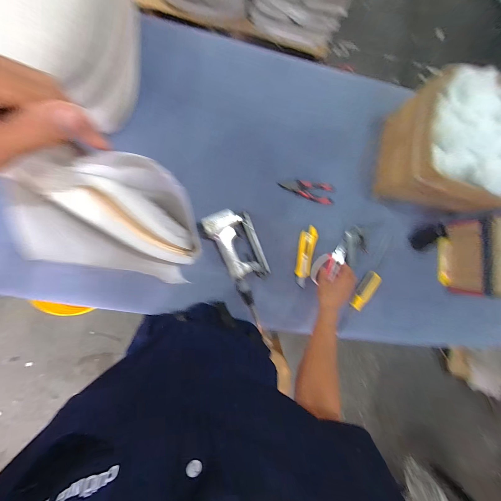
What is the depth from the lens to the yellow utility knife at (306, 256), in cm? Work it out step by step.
Opposite edges: (311, 225), (298, 285)
True span across the line of sight ~ 16.9 cm
Span in pixels = sqrt((311 - 298)**2 + (285 - 225)**2) = 61 px
Focal length ~ 230 px
Depth = focal length * true span / span in pixels = 230 * 16.9 / 61 = 63.7 cm
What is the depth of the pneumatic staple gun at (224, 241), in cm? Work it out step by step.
Opposite edges: (202, 219), (253, 304)
True span across the line of sight ~ 26.2 cm
Span in pixels = sqrt((253 - 202)**2 + (304 - 219)**2) = 99 px
Depth = focal length * true span / span in pixels = 230 * 26.2 / 99 = 60.9 cm
